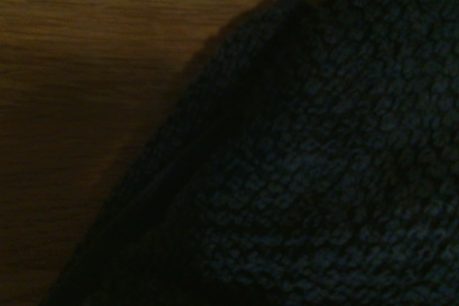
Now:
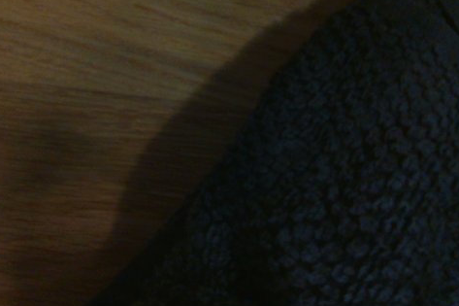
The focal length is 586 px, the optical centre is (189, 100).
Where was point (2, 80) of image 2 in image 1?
out of view
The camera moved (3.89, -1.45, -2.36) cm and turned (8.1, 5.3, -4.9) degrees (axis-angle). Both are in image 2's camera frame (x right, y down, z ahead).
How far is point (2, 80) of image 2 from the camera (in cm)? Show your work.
In image 1: out of view, so can't triangulate
Depth by eye ≈ 20.1 cm
